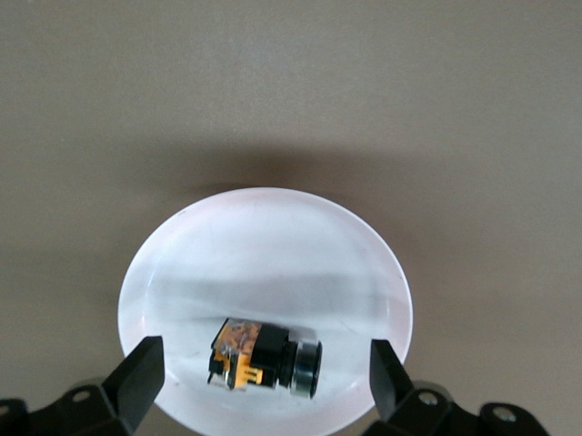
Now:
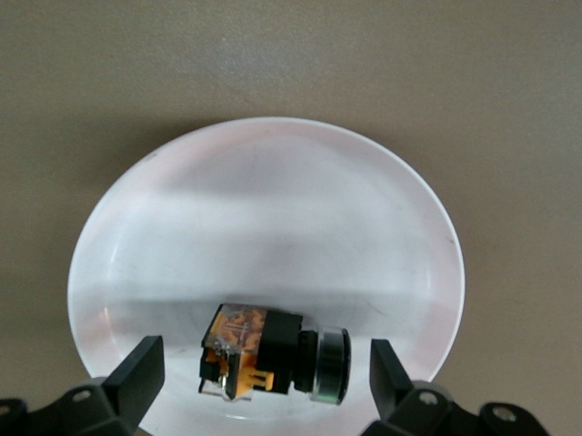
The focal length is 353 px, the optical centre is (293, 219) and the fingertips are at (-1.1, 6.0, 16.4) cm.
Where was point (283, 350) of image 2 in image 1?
[270, 354]
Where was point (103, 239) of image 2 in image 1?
[144, 267]
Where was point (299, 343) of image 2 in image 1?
[283, 350]
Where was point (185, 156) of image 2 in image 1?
[205, 211]
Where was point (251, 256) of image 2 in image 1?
[251, 283]
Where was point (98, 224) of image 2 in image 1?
[142, 257]
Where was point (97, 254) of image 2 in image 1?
[140, 277]
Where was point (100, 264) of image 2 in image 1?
[141, 284]
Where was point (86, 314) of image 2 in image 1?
[129, 321]
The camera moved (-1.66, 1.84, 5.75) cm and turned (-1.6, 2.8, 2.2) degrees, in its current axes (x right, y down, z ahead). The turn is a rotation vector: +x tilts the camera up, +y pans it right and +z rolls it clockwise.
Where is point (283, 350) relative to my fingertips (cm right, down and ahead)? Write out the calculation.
Match in image 1: (270, 354)
Lens distortion: small
Corrected for the turn = (270, 354) rotated by (1.6, -2.8, -2.2) degrees = (258, 344)
Shift in x = 258 - 283 = -25 px
Pixels from centre = 258 - 293 = -35 px
Depth = (focal length * move right - pixels from centre * move ahead) / shift = (353 * (-1.66) - (-35) * 5.75) / (-25) = (-585.98 - (-201.25)) / (-25) = -384.73 / (-25) = 15.4 cm
Right of the camera = (x - centre x) * depth / focal length = (283 - 293) * 15.4 / 353 = -0.4 cm
Down from the camera = (y - centre y) * depth / focal length = (350 - 219) * 15.4 / 353 = 5.7 cm
From the fingertips = (right, down, depth) - fingertips = (-0.4, 5.7, 15.4) - (-1.1, 6.0, 16.4) = (0.7, -0.3, -1.0) cm
If I closed now, would that point be between the fingertips? yes
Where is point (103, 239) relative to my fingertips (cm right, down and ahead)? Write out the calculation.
Match in image 1: (144, 267)
Lens distortion: small
Corrected for the turn = (144, 267) rotated by (1.6, -2.8, -2.2) degrees = (126, 264)
Shift in y = 264 - 239 = 25 px
Pixels from centre = 264 - 219 = 45 px
Depth = (focal length * move down - pixels from centre * move ahead) / shift = (353 * 1.84 - 45 * 5.75) / 25 = (649.52 - 258.75) / 25 = 390.77 / 25 = 15.6 cm
Right of the camera = (x - centre x) * depth / focal length = (103 - 293) * 15.6 / 353 = -8.4 cm
Down from the camera = (y - centre y) * depth / focal length = (239 - 219) * 15.6 / 353 = 0.9 cm
From the fingertips = (right, down, depth) - fingertips = (-8.4, 0.9, 15.6) - (-1.1, 6.0, 16.4) = (-7.3, -5.1, -0.8) cm
If I closed now, would that point be between the fingertips? no
